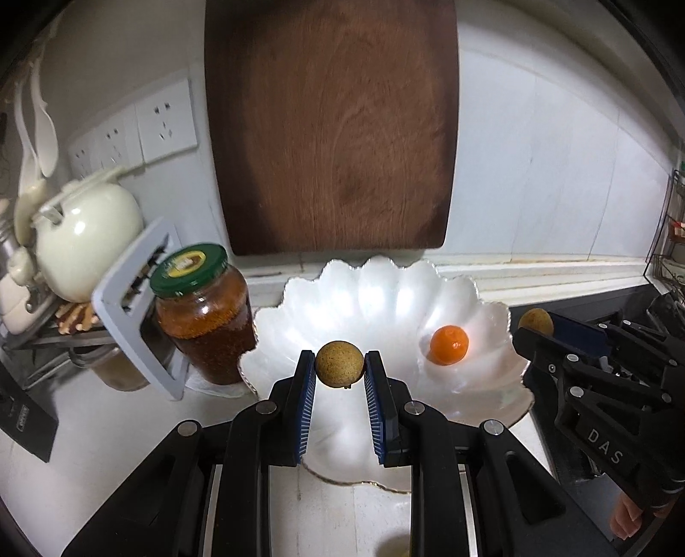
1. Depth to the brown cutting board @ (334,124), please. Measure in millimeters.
227 mm
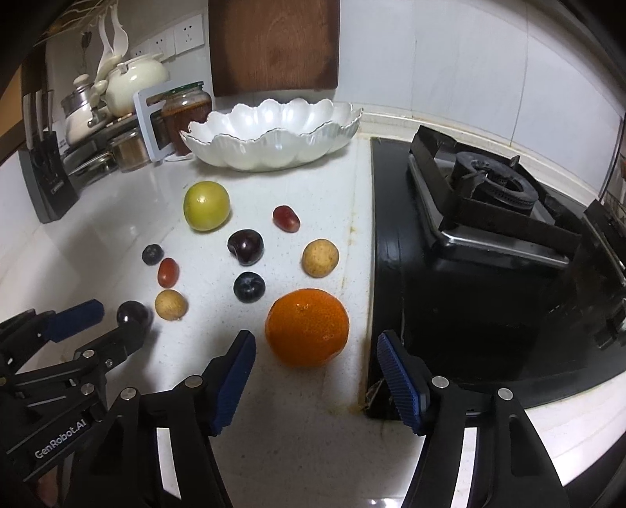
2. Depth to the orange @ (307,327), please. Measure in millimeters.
114 mm
